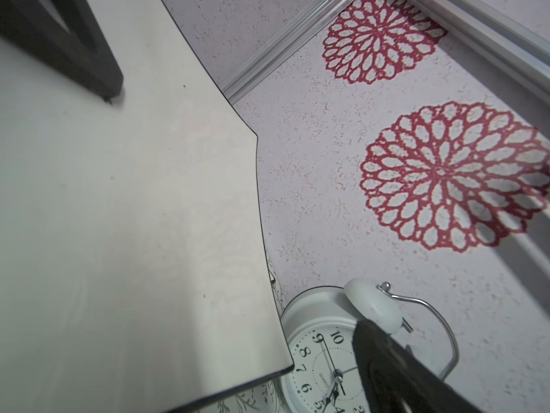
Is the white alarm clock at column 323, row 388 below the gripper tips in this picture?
yes

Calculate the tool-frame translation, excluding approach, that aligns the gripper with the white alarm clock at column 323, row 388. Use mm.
70 millimeters to the right, 143 millimeters down

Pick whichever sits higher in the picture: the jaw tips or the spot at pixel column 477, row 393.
the jaw tips

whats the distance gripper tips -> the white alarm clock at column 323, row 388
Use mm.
roughly 168 millimeters

